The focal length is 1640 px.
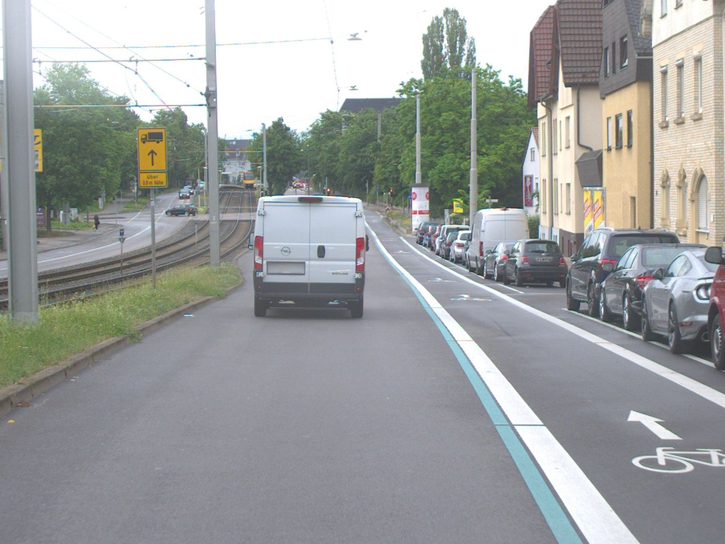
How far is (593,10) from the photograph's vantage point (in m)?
77.8

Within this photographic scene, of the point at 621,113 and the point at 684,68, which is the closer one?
the point at 684,68

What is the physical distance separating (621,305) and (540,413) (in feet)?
51.7

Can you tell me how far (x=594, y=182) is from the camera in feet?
251

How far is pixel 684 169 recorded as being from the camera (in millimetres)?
51624

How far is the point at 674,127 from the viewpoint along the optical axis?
53146 mm

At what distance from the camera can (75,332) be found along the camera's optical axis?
19.7m

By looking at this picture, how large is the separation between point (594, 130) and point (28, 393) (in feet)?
210

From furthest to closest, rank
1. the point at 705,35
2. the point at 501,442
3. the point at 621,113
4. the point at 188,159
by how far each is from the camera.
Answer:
the point at 621,113 > the point at 705,35 > the point at 188,159 > the point at 501,442

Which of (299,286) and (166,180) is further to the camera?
(166,180)

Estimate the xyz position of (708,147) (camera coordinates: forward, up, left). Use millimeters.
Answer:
(47226, 3554, -9932)

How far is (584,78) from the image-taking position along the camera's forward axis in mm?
75974

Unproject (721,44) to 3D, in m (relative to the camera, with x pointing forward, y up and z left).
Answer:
(45.15, 6.20, -9.85)

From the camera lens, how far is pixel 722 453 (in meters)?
11.7

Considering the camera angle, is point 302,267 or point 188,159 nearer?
point 302,267

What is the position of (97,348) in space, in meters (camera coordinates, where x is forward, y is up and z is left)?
(19.11, -0.89, 3.09)

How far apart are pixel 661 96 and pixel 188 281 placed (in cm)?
2594

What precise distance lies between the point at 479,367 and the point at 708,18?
30.3 m

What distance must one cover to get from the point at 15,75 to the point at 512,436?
9327mm

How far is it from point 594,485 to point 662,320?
14219 mm

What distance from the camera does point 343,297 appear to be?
94.2 feet

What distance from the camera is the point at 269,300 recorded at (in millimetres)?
29392

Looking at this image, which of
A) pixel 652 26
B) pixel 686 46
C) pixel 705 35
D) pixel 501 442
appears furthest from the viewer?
pixel 652 26
